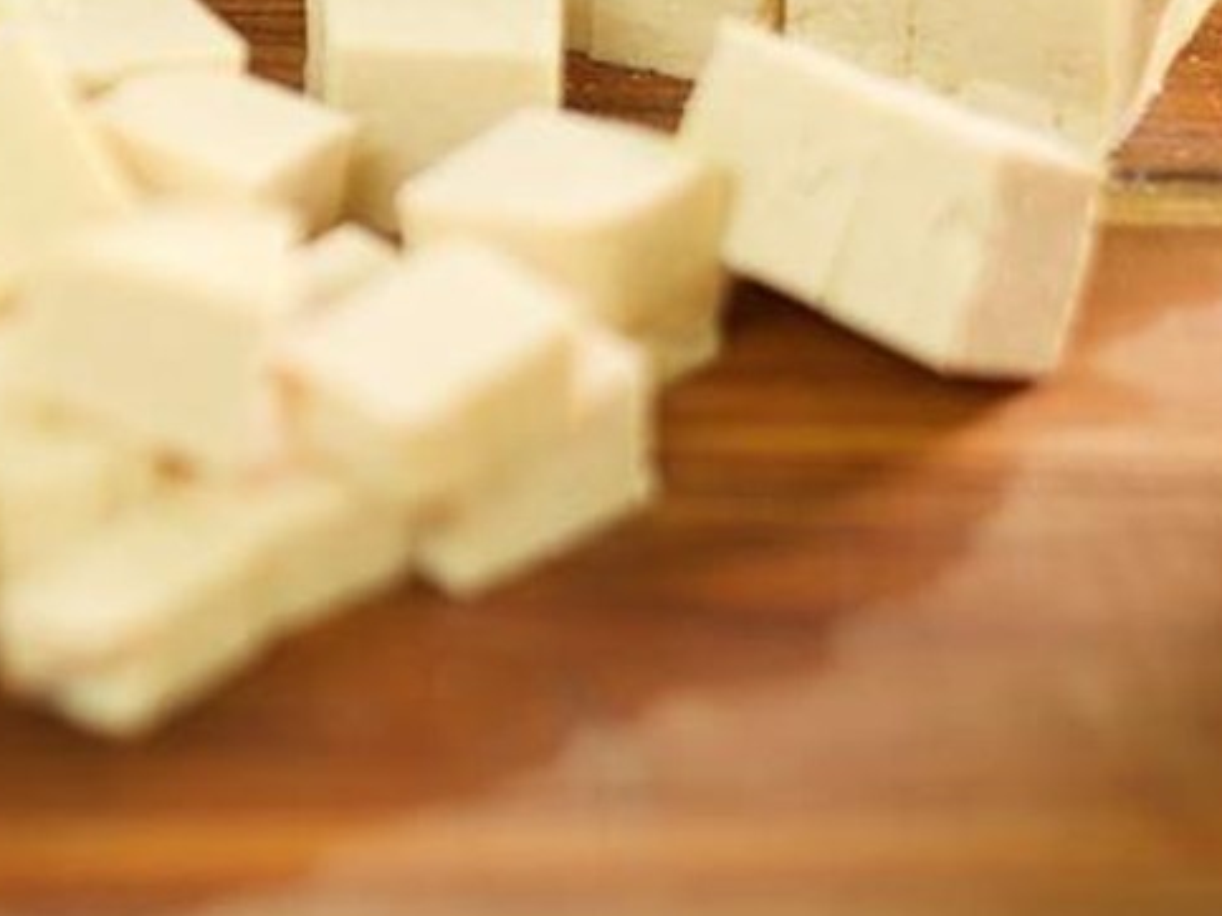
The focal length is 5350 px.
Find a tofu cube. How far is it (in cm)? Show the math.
Pixel: (896, 206)
Edges: (694, 92), (1073, 307)
Size in the image = √((1073 − 694)² + (307 − 92)²) = 436 px
True size ≈ 3.5 cm
Distance from the camera = focal length × true size / size in the image = 5350 × 3.5 / 436 = 42.9 cm
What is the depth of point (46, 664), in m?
0.394
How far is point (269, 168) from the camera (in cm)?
43.0
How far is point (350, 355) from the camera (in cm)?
40.4
